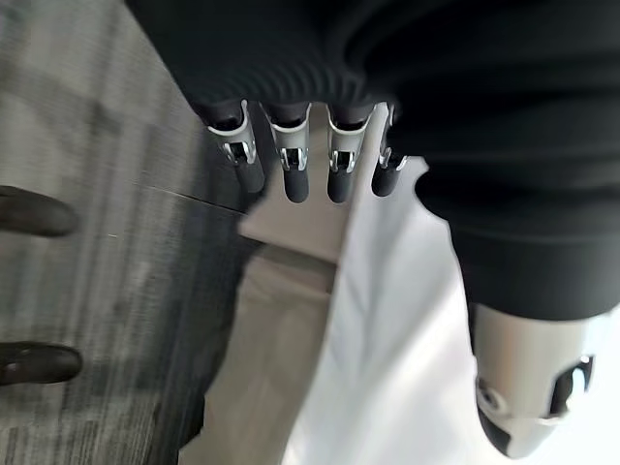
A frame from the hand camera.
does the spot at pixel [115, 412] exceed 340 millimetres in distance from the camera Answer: Yes.
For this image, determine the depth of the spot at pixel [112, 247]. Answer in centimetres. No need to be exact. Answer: Around 58 centimetres.
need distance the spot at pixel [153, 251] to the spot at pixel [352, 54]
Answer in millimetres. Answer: Around 657 millimetres.
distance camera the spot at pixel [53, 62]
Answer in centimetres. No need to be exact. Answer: Around 50 centimetres.
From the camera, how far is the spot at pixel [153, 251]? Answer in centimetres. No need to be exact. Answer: Around 62 centimetres.
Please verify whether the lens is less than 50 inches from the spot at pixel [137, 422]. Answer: Yes.
